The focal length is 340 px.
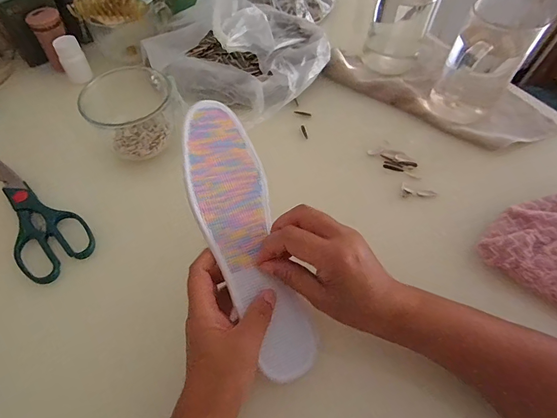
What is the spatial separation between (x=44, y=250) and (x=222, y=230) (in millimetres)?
213

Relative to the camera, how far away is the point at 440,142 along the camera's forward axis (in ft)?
1.56

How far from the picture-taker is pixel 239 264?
0.952 feet

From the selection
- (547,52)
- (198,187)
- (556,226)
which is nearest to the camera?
(198,187)

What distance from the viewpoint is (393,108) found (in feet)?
1.66

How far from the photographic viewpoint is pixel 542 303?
0.35 meters

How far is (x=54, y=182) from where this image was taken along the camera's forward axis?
0.41 m

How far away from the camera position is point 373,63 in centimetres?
54.4

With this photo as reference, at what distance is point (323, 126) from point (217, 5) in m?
0.20

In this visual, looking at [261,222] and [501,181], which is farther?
[501,181]

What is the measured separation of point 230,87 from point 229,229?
0.27 metres

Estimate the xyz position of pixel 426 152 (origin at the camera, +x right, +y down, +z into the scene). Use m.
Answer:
(0.181, -0.072, 0.457)

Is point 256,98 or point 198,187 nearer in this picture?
point 198,187

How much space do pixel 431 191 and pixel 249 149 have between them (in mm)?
232

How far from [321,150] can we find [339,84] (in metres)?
0.13

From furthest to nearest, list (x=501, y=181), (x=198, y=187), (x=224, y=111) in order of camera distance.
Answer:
1. (x=501, y=181)
2. (x=224, y=111)
3. (x=198, y=187)

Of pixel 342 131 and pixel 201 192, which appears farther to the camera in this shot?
pixel 342 131

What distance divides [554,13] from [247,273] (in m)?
1.97

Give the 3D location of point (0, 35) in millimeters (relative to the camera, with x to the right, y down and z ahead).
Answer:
(-471, -294, 529)

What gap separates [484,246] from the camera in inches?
14.46

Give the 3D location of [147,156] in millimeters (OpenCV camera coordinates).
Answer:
(-162, -65, 405)

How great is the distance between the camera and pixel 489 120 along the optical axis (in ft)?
1.64

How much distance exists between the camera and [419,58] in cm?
58.1
